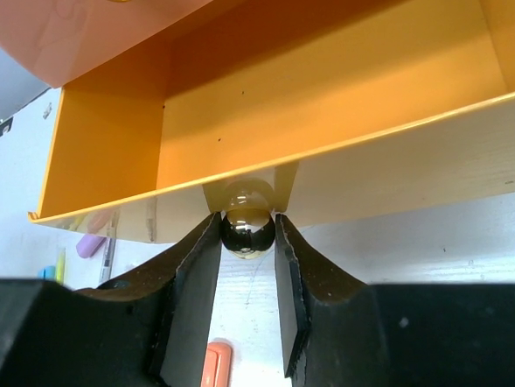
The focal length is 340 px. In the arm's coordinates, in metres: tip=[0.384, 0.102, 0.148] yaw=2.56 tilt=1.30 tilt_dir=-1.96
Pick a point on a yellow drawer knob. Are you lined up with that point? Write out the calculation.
Yellow drawer knob: at (247, 220)
Going straight down, the gripper lands at: (248, 223)
Offset right in the picture: about 0.007 m
Offset up in the picture: about -0.001 m
Picture right, in the arm's axes = (cos(yaw), sin(yaw)) = (cos(2.56), sin(2.56)) = (-0.836, 0.549)
Picture up, in the arm's axes = (-sin(yaw), cos(yaw)) = (-0.549, -0.836)
Move = offset right * picture right + offset up * picture up = 0.007 * (-0.836, 0.549) + (-0.001) * (-0.549, -0.836) = (-0.005, 0.005) m
New position = tip + move = (0.384, 0.102) + (-0.005, 0.005) = (0.379, 0.107) m
Length of the move = sqrt((-0.005)^2 + 0.005^2) = 0.007 m
Lined up (within 0.02 m)? 0.007 < 0.02, so yes
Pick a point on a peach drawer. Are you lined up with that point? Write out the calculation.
Peach drawer: at (183, 6)
Going straight down, the gripper lands at: (248, 223)
Offset right in the picture: about 0.001 m
Offset up in the picture: about 0.080 m
Picture right, in the arm's axes = (cos(yaw), sin(yaw)) = (cos(2.56), sin(2.56)) = (-0.836, 0.549)
Picture up, in the arm's axes = (-sin(yaw), cos(yaw)) = (-0.549, -0.836)
Move = offset right * picture right + offset up * picture up = 0.001 * (-0.836, 0.549) + 0.080 * (-0.549, -0.836) = (-0.045, -0.066) m
New position = tip + move = (0.384, 0.102) + (-0.045, -0.066) = (0.339, 0.036) m
Length of the move = sqrt((-0.045)^2 + (-0.066)^2) = 0.080 m
Lined up (within 0.02 m)? 0.080 >= 0.02, so no
